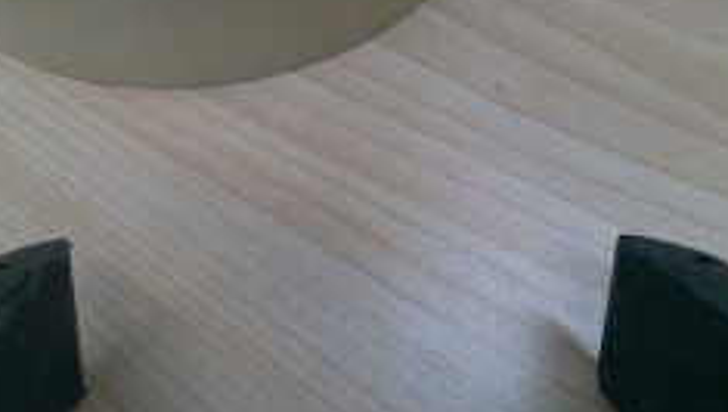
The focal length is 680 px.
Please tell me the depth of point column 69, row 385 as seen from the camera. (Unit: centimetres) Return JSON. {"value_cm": 9.2}
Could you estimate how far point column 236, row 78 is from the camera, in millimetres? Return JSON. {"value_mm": 129}
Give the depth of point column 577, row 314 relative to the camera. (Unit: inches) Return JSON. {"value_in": 4.4}
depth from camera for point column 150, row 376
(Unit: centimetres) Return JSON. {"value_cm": 9.9}
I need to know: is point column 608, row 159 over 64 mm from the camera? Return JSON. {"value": true}
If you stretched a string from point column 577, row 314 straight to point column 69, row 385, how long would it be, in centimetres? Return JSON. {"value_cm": 8.0}
